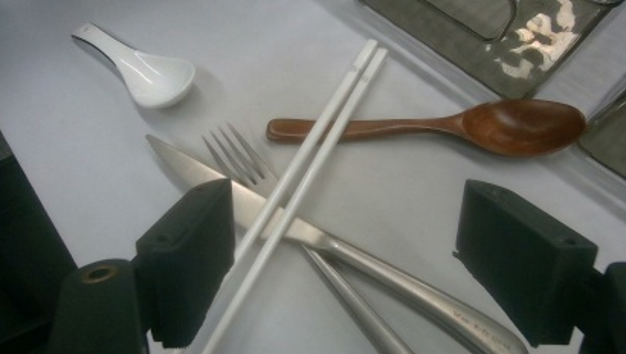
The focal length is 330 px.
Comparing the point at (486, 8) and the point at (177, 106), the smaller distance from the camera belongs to the point at (486, 8).
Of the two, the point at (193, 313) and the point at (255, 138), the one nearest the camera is the point at (193, 313).
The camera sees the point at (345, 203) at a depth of 19.2cm.
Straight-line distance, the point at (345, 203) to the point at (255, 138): 7.2cm.
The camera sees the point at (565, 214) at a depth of 18.2cm.
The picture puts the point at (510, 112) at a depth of 19.1cm.
